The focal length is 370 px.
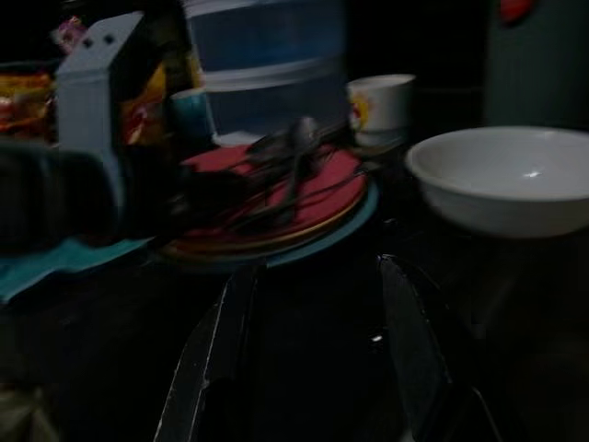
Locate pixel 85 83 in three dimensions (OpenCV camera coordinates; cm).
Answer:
(-11.6, -7.2, 20.6)

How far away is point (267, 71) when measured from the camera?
0.50 m

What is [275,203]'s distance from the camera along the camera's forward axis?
0.31 metres

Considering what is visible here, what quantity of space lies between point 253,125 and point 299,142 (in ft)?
0.61

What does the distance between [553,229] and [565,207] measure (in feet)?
0.09

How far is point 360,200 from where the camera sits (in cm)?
30.5

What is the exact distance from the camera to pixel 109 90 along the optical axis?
0.20 m

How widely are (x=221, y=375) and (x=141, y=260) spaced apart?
28.1 centimetres

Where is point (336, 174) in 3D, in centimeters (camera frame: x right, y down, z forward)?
(3.9, -3.7, 34.5)

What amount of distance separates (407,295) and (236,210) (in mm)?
231

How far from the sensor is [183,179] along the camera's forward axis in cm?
24.1

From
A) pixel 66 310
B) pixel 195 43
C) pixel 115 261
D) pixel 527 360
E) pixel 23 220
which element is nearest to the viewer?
pixel 23 220

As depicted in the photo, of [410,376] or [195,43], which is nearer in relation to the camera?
[410,376]

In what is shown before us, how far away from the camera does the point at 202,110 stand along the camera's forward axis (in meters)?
0.67

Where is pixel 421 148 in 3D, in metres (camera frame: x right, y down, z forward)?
(0.115, -0.059, 0.336)

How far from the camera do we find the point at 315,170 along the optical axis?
359mm

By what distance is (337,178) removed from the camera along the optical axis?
13.40 inches

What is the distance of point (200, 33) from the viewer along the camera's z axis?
526mm

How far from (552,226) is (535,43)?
19.6cm

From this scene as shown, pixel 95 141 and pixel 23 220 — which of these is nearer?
pixel 23 220

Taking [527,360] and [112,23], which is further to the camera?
[112,23]

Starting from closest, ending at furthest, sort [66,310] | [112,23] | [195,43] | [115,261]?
[112,23]
[66,310]
[115,261]
[195,43]

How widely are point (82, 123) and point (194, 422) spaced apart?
20.0 cm
